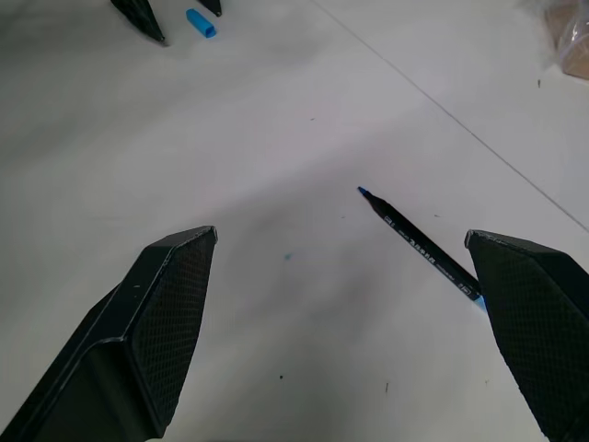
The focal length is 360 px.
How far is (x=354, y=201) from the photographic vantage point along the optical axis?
10.50 inches

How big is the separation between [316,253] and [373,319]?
5.4 cm

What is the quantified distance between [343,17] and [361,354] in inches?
14.04

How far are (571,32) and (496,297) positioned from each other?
431 mm

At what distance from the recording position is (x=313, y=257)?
23.7 cm

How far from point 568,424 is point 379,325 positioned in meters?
0.152

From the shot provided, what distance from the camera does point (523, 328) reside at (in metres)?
0.076

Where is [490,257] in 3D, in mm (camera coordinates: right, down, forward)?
(50, 9, 91)

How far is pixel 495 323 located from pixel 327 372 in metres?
0.120

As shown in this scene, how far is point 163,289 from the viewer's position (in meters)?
0.068

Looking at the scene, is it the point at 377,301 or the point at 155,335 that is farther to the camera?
the point at 377,301

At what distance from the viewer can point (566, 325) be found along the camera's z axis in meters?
0.063

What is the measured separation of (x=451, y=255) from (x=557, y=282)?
198mm

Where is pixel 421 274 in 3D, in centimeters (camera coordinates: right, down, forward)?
(8.7, 3.6, 24.1)

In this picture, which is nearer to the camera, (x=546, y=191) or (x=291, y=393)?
(x=291, y=393)

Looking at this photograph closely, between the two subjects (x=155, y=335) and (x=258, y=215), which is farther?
(x=258, y=215)

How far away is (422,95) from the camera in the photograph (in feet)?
1.139

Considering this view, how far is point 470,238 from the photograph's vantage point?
0.101 metres

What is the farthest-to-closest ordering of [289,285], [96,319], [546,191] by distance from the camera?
[546,191]
[289,285]
[96,319]

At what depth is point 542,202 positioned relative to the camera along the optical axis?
29.7 cm

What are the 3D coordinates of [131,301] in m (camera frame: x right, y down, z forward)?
(-0.027, 0.014, 0.063)

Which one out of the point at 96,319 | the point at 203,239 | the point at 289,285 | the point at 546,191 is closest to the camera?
the point at 96,319

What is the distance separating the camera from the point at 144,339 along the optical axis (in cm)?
6.1
